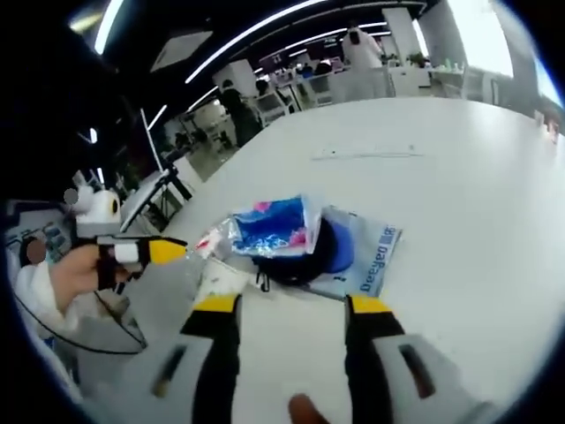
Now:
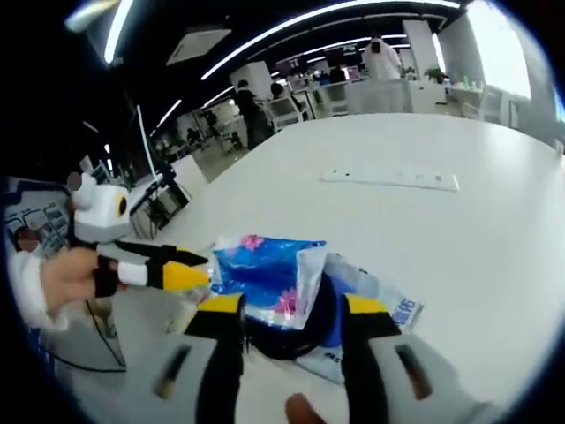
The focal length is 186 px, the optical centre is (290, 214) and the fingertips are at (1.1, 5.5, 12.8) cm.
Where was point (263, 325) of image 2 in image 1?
[277, 260]
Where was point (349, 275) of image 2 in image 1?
[341, 218]
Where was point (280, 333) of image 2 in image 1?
[293, 261]
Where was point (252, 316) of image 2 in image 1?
[269, 257]
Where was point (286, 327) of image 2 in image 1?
[298, 255]
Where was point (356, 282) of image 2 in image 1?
[347, 222]
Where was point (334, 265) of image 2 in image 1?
[329, 214]
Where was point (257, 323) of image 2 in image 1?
[272, 260]
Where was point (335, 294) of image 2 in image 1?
[333, 231]
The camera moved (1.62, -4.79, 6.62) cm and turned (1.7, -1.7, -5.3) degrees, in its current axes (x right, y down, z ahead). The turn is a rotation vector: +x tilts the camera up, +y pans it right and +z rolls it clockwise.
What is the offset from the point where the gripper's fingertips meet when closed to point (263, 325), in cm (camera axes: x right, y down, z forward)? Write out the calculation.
Match in image 1: (277, 260)
Lens distortion: too large to triangulate
Depth ≈ 16.0 cm
Right of the camera ≈ -2.7 cm
Down from the camera ≈ 11.1 cm
Offset = (right, down, depth) - fingertips = (-2.7, 11.1, 16.0) - (1.1, 5.5, 12.8) = (-3.8, 5.6, 3.2) cm
Between the fingers? no
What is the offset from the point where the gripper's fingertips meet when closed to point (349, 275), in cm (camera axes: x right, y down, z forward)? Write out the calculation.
Match in image 1: (341, 218)
Lens distortion: too large to triangulate
Depth ≈ 19.5 cm
Right of the camera ≈ 6.7 cm
Down from the camera ≈ 6.9 cm
Offset = (right, down, depth) - fingertips = (6.7, 6.9, 19.5) - (1.1, 5.5, 12.8) = (5.6, 1.4, 6.7) cm
Between the fingers? no
